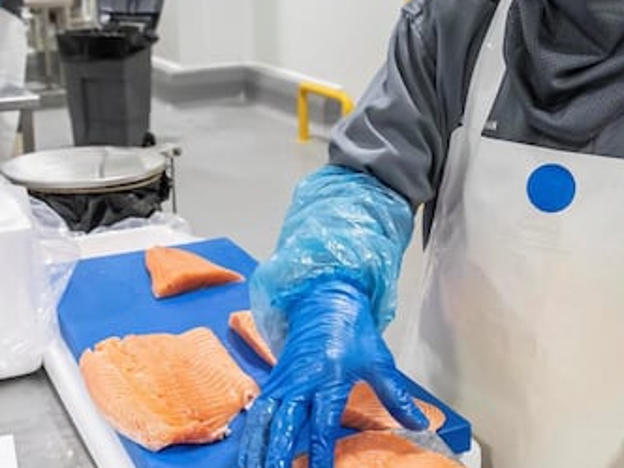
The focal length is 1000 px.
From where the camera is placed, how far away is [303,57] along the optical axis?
6.65 m

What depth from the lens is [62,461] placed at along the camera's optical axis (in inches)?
49.6

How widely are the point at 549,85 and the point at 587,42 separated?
0.26ft

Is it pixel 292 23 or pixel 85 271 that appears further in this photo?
pixel 292 23

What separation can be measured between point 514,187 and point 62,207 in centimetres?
156

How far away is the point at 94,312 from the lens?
59.9 inches

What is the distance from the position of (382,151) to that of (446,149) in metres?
0.16

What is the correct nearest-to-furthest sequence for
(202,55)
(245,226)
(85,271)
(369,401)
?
(369,401) → (85,271) → (245,226) → (202,55)

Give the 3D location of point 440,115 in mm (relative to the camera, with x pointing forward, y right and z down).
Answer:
(1361, 179, -164)

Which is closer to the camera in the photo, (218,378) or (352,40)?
(218,378)

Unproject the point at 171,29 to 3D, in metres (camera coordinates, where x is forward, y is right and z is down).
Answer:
(7.41, -1.04, -1.53)

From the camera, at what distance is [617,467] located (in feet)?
4.65

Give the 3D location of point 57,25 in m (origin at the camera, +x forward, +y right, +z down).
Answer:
(8.13, -2.06, -1.70)

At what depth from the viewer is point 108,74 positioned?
17.0 feet

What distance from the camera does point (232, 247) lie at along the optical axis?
180 centimetres

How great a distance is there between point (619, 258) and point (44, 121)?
249 inches

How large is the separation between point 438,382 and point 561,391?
0.73 ft

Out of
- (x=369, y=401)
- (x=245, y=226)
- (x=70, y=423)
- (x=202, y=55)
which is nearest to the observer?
(x=369, y=401)

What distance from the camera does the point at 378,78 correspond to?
53.1 inches

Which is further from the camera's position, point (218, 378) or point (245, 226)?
point (245, 226)

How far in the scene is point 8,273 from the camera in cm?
142

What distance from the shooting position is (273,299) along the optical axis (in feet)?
3.83

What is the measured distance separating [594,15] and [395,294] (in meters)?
0.44
